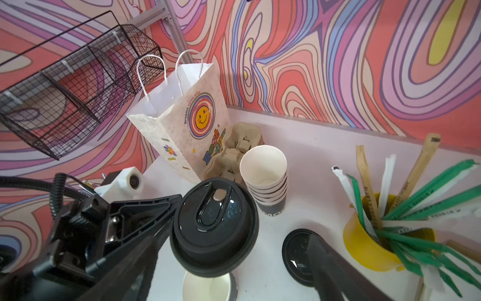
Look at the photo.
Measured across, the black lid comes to 78 mm.
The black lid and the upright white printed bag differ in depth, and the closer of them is the black lid.
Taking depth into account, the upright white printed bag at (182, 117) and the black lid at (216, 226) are 290 mm apart.
